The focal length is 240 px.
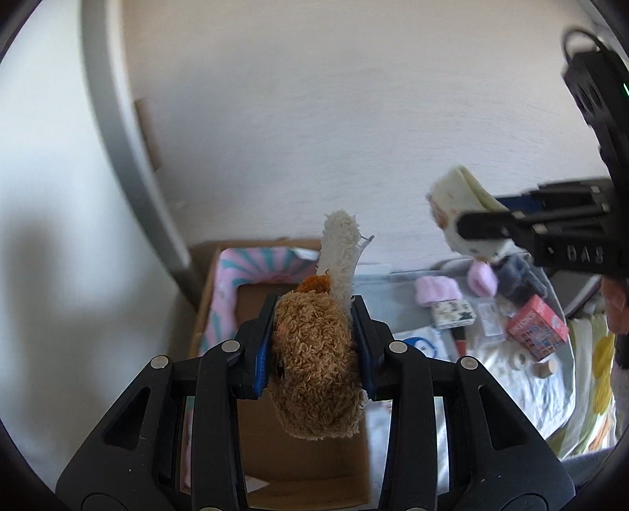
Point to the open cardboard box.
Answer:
(298,463)

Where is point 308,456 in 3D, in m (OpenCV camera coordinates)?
(-0.006, 0.242, 0.205)

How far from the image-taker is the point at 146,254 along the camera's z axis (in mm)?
210

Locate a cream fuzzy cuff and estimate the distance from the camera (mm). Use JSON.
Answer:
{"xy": [339, 251], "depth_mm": 124}

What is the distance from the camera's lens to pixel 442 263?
345mm

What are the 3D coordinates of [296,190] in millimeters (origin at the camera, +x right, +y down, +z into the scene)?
(-18, -63, 252)

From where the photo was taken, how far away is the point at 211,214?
0.871 ft

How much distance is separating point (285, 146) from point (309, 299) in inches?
6.60

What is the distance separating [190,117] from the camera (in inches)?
7.19

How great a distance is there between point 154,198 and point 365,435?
314 millimetres

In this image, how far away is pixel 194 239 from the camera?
29.0cm

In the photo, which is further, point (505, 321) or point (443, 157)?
point (505, 321)

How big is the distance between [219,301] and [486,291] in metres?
0.425

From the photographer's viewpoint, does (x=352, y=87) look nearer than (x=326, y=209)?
Yes

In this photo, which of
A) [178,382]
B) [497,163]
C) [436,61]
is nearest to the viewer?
[178,382]

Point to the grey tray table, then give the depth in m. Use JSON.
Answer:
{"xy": [397, 286], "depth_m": 0.372}

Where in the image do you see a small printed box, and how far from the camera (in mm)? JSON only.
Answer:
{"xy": [451, 312], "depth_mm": 320}

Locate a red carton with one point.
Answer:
(536, 334)

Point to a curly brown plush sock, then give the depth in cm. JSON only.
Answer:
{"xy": [314, 377], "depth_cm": 7.8}

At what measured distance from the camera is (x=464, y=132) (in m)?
0.199

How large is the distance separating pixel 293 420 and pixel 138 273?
8.17 inches

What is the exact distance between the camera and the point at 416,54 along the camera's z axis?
0.477 feet

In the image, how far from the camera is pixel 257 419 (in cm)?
23.5
